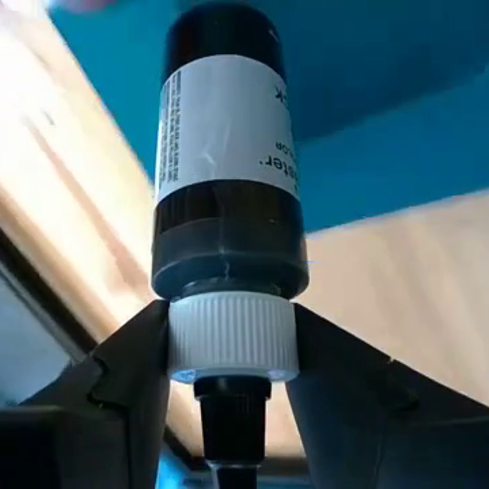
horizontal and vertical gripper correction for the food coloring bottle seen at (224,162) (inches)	0.1 to the left, 1.6 up
